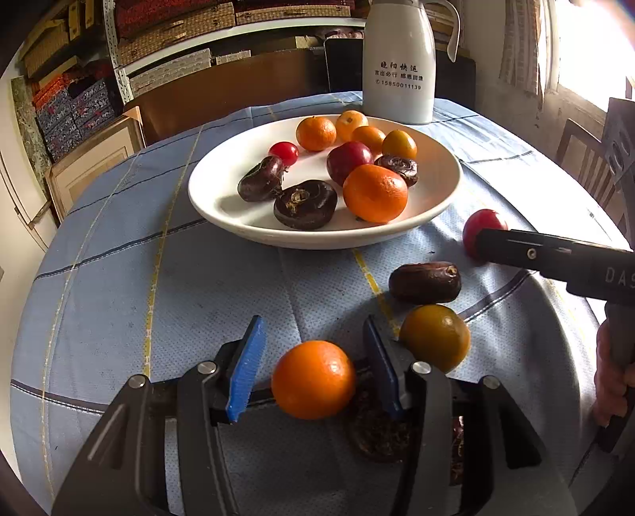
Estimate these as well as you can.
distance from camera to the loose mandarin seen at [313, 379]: 87 millimeters
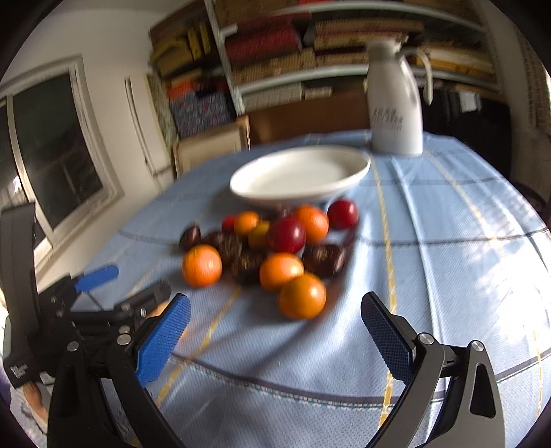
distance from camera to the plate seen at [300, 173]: 409 millimeters
